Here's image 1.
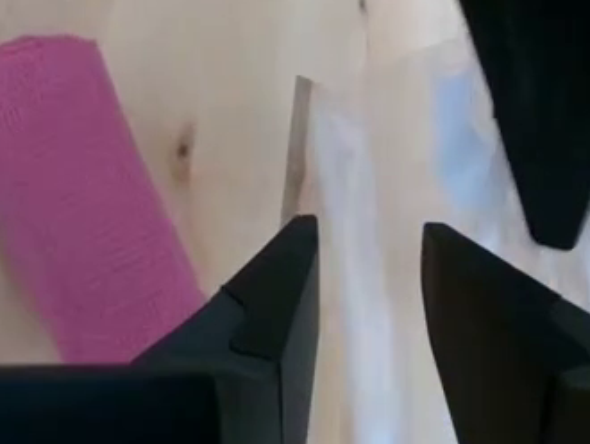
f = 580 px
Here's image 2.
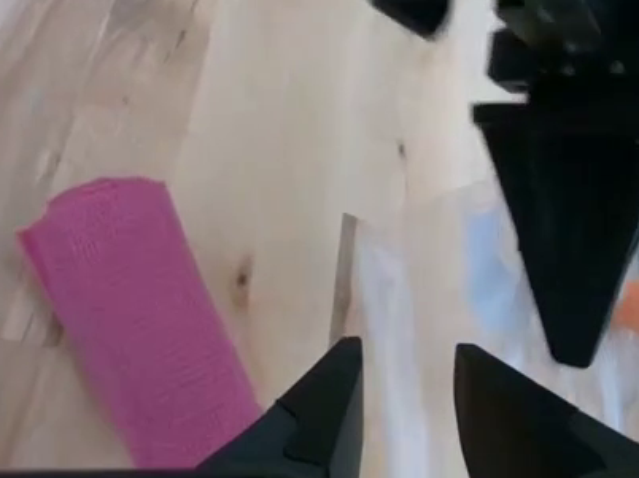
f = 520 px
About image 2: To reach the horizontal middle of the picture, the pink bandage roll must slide right.
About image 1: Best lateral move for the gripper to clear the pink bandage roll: right.
